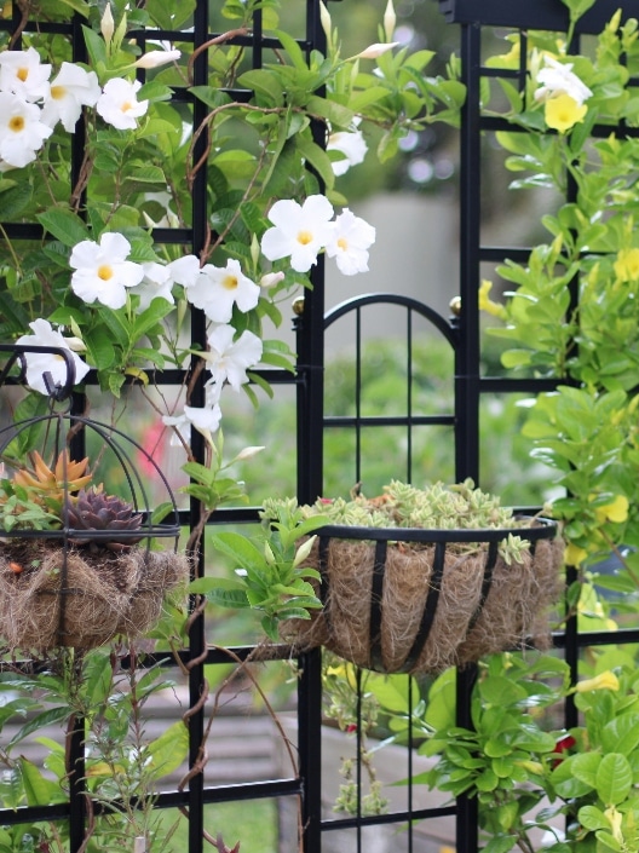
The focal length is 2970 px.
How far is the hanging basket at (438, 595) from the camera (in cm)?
391.4
